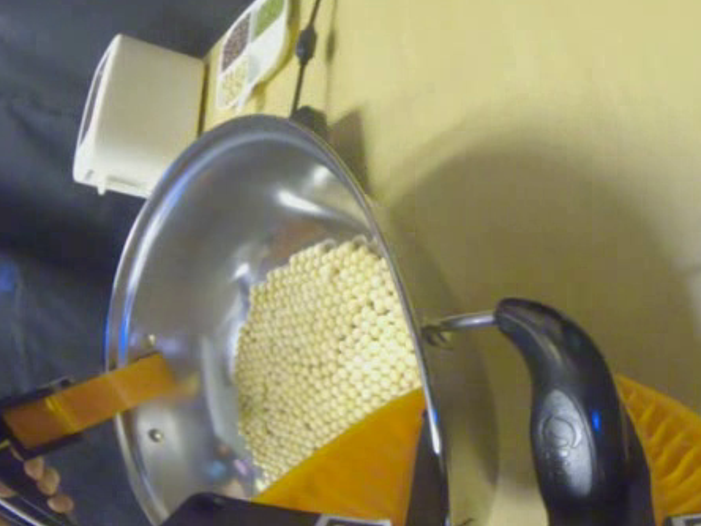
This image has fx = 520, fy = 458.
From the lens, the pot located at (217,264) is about 0.293 metres away.
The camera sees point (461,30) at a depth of 0.340 metres.
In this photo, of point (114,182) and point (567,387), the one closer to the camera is point (567,387).
